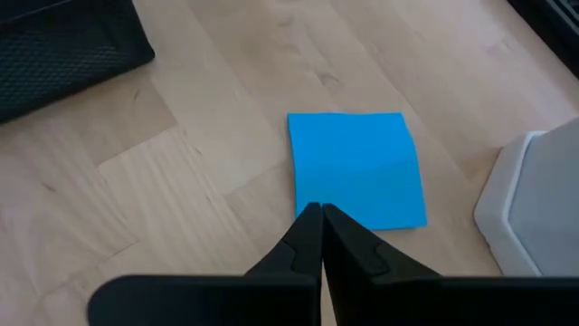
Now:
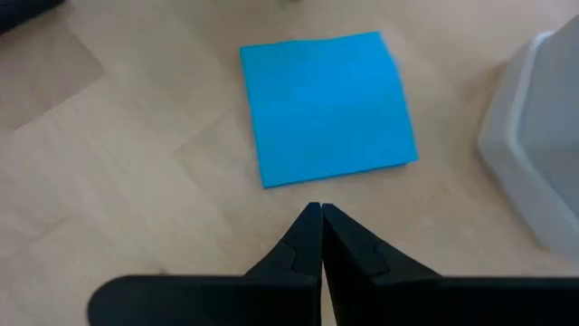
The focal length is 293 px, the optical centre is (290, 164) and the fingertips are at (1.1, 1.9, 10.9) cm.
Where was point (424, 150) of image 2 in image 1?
[432, 217]
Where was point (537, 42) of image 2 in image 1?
[529, 138]
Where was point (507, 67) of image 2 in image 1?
[503, 151]
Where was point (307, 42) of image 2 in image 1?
[343, 114]
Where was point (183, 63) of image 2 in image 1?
[240, 122]
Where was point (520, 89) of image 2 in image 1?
[513, 175]
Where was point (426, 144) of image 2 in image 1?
[433, 211]
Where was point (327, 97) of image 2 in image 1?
[355, 162]
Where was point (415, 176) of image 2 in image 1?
[422, 239]
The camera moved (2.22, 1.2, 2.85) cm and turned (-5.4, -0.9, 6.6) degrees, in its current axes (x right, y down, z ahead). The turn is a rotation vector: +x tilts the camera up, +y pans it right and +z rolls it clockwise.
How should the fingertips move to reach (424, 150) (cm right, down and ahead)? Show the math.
Match in image 1: (432, 217)
Lens distortion: small
Corrected for the turn = (432, 217) rotated by (5.4, 0.9, -6.6) degrees = (440, 172)
Disparity in y = 172 − 150 = 22 px
Pixels from centre = 172 − 164 = 8 px
Depth = (focal length × move down − pixels from centre × move ahead) ÷ disparity = (293 × 1.2 − 8 × 2.85) ÷ 22 = (351.6 − 22.8) ÷ 22 = 328.8 ÷ 22 = 14.9 cm
Right of the camera = (x − centre x) × depth ÷ focal length = (424 − 290) × 14.9 ÷ 293 = 6.8 cm
Down from the camera = (y − centre y) × depth ÷ focal length = (150 − 164) × 14.9 ÷ 293 = -0.7 cm
Offset = (right, down, depth) − fingertips = (6.8, -0.7, 14.9) − (1.1, 1.9, 10.9) = (5.7, -2.6, 4.0) cm
Between the fingers? no
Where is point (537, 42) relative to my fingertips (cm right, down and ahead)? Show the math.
Match in image 1: (529, 138)
Lens distortion: small
Corrected for the turn = (529, 138) rotated by (5.4, 0.9, -6.6) degrees = (535, 81)
Disparity in y = 81 − 42 = 39 px
Pixels from centre = 81 − 164 = -83 px
Depth = (focal length × move down − pixels from centre × move ahead) ÷ disparity = (293 × 1.2 − (-83) × 2.85) ÷ 39 = (351.6 − (-236.55)) ÷ 39 = 588.15 ÷ 39 = 15.1 cm
Right of the camera ≈ 12.9 cm
Down from the camera ≈ -6.4 cm
Offset = (right, down, depth) − fingertips = (12.9, -6.4, 15.1) − (1.1, 1.9, 10.9) = (11.8, -8.3, 4.2) cm
Between the fingers? no
